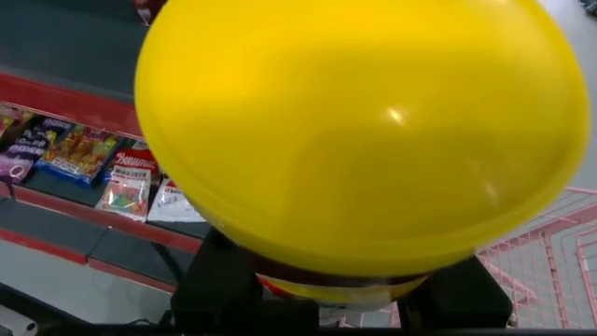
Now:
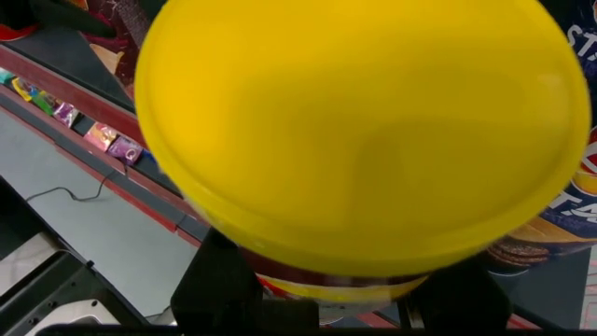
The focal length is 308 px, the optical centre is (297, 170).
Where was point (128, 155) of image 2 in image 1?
[13, 172]
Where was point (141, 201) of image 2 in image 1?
[35, 238]
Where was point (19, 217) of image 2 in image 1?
out of view
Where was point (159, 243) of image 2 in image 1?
[65, 282]
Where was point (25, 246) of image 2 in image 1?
out of view
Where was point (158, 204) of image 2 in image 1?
[59, 238]
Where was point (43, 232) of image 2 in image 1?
out of view
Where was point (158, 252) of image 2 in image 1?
[65, 293]
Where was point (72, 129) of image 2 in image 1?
out of view
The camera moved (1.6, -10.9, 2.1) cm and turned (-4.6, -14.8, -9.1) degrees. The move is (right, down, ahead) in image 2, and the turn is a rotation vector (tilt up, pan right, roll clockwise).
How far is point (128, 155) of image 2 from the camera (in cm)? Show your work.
In image 1: (13, 172)
Lens distortion: small
Corrected for the turn = (13, 172) rotated by (4.6, 14.8, 9.1) degrees = (137, 117)
Parallax in y = 117 - 155 = -38 px
Pixels from centre = 117 - 170 = -53 px
Depth = (focal length × move down - pixels from centre × move ahead) / parallax = (308 × (-10.9) - (-53) × 2.1) / (-38) = (-3357.2 - (-111.3)) / (-38) = -3245.9 / (-38) = 85.4 cm
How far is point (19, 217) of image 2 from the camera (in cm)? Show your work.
In image 1: out of view, so can't triangulate
Depth ≈ 50.2 cm
